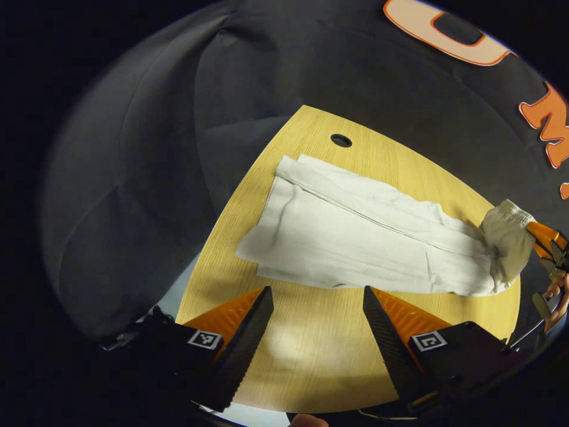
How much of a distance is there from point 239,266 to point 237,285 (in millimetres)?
28

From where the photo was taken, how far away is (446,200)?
1.225 ft

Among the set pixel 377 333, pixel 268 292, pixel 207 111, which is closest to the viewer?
pixel 377 333

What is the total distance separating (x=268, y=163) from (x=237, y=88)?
0.797 feet

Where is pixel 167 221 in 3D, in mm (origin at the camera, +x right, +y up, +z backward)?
(-357, -24, -495)

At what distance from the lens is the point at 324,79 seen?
0.34 m

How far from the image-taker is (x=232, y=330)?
83 millimetres

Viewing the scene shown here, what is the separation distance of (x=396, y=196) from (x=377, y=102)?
28.0 centimetres

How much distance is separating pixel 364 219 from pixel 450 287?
255 mm

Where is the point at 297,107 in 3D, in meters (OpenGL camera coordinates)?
(0.024, 0.344, -0.463)

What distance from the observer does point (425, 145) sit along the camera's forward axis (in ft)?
1.33

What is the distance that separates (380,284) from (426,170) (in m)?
0.42

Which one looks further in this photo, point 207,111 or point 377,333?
point 207,111

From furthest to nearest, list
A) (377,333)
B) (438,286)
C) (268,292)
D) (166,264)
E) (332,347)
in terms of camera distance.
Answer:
1. (166,264)
2. (438,286)
3. (332,347)
4. (268,292)
5. (377,333)

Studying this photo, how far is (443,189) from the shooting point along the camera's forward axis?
39.6 cm

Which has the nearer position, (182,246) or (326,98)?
(326,98)

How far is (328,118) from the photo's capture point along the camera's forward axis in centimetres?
45.5

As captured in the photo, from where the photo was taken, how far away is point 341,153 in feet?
1.26

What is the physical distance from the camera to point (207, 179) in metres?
0.52

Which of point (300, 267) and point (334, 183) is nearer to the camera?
point (300, 267)

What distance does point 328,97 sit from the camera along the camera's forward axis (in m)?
0.40

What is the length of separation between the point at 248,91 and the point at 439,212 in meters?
0.56

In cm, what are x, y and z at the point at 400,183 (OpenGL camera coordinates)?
(26.2, 8.1, -36.8)
